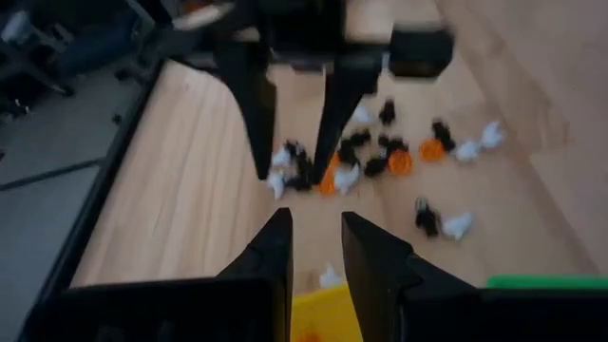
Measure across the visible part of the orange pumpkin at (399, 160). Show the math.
Actual size ≈ 2.8 cm
Edge pixels: (399, 149), (399, 175)
Size in pixels = 175 − 149 = 26 px
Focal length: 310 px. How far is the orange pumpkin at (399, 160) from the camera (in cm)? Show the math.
Distance from the camera = focal length × actual size ÷ size in pixels = 310 × 2.8 ÷ 26 = 33.4 cm
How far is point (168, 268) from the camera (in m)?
0.341
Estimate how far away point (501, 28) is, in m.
0.391
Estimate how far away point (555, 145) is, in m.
0.279
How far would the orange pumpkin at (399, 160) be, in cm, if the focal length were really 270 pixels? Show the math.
Distance from the camera = focal length × actual size ÷ size in pixels = 270 × 2.8 ÷ 26 = 29.1 cm
